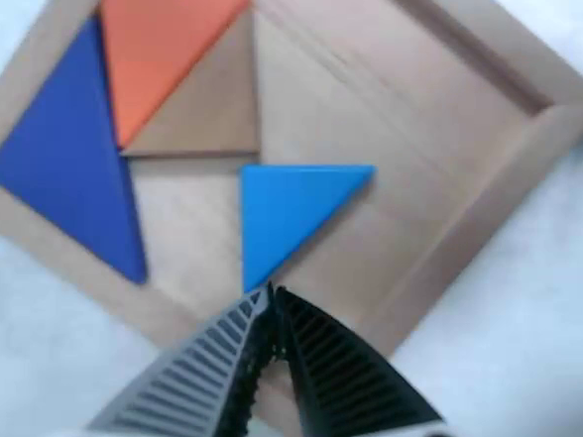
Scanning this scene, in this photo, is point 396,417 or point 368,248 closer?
point 396,417

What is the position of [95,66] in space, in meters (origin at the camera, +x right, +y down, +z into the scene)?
(-0.050, -0.038, 0.115)

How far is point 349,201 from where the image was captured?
0.121m

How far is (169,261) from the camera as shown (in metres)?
0.126

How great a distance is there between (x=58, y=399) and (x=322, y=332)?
3.38 inches

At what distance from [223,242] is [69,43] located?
2.54 inches

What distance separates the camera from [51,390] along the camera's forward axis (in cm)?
13.4

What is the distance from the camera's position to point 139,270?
0.405 ft

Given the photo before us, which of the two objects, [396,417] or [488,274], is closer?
[396,417]

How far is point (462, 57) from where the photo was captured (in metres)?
0.113

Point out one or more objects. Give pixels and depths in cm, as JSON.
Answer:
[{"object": "light blue triangle", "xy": [290, 215], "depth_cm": 11.8}, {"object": "square wooden tray", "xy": [472, 224], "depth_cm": 11.9}, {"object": "dark blue triangle", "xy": [66, 186], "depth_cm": 12.0}]

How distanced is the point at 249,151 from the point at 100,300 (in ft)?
0.196

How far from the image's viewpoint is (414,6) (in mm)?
112

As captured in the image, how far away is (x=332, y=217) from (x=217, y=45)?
0.054 m

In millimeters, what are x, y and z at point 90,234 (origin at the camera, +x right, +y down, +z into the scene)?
(-54, 4, 122)

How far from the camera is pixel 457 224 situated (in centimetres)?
12.0

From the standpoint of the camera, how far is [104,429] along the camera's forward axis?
0.079 m

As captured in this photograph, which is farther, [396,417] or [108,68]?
[108,68]
